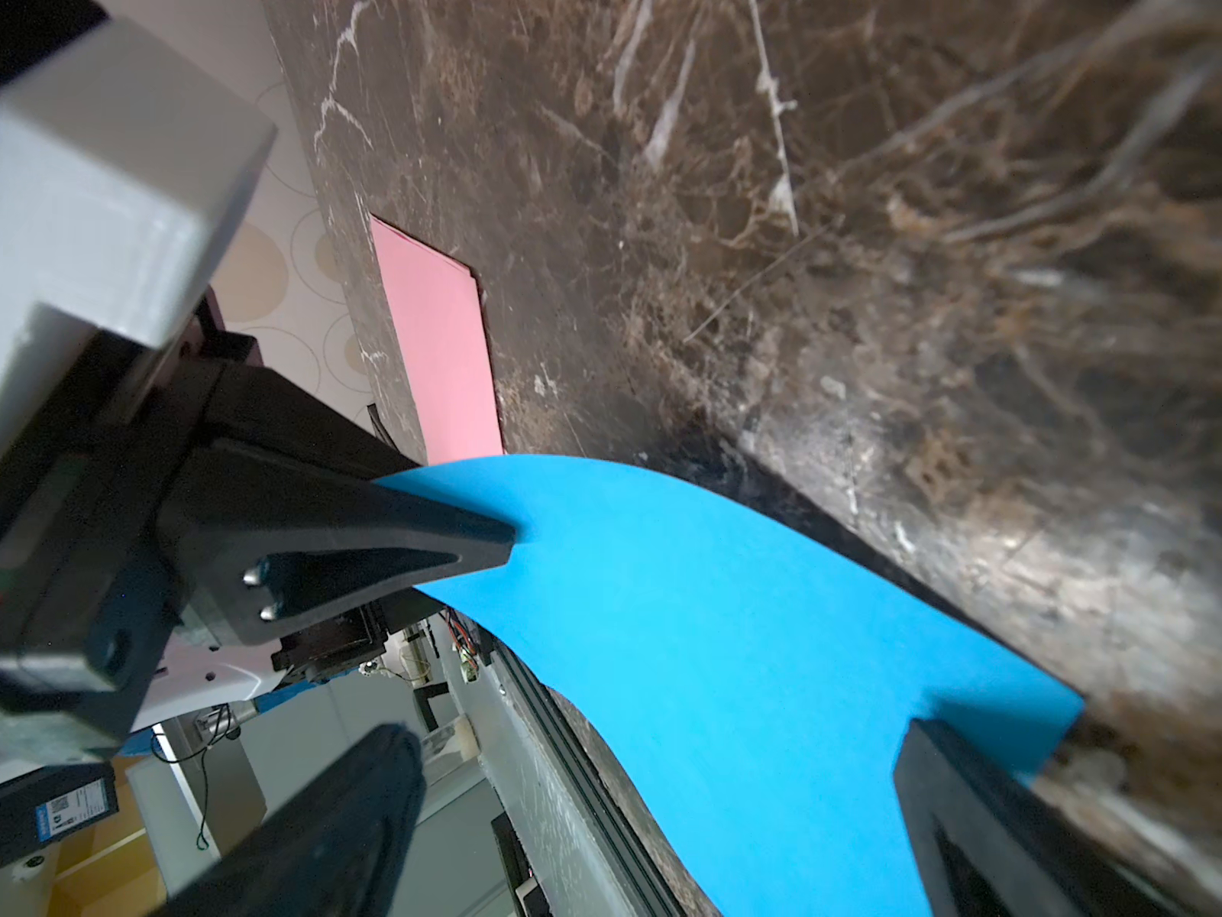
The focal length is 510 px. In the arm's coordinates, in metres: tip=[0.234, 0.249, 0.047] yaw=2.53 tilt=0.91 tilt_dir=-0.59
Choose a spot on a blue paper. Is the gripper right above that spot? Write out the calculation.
Blue paper: pixel (751, 666)
Spot straight below the gripper: (792, 649)
Error right in the image ≈ -0.010 m
Error up in the image ≈ -0.013 m
Image right, in the arm's axes = (cos(yaw), sin(yaw)) = (cos(2.53), sin(2.53)) = (-0.819, 0.574)
Image up, in the arm's axes = (-sin(yaw), cos(yaw)) = (-0.574, -0.819)
Move = error right * image right + error up * image up = -0.010 * (-0.819, 0.574) + (-0.013) * (-0.574, -0.819) = (0.016, 0.005) m
Goal = tip + move = (0.234, 0.249) + (0.016, 0.005) = (0.250, 0.254) m
Distance to move = sqrt(0.016^2 + 0.005^2) = 0.017 m
Lined up (within 0.02 m)? 0.017 < 0.02, so yes
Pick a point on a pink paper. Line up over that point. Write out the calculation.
Pink paper: pixel (431, 288)
Spot straight below the gripper: (792, 649)
Error right in the image ≈ -0.248 m
Error up in the image ≈ 0.035 m
Image right, in the arm's axes = (cos(yaw), sin(yaw)) = (cos(2.53), sin(2.53)) = (-0.819, 0.574)
Image up, in the arm's axes = (-sin(yaw), cos(yaw)) = (-0.574, -0.819)
Move = error right * image right + error up * image up = -0.248 * (-0.819, 0.574) + 0.035 * (-0.574, -0.819) = (0.183, -0.171) m
Goal = tip + move = (0.234, 0.249) + (0.183, -0.171) = (0.417, 0.078) m
Distance to move = sqrt(0.183^2 + (-0.171)^2) = 0.250 m
Already lined up (within 0.02 m)? 0.250 >= 0.02, so no
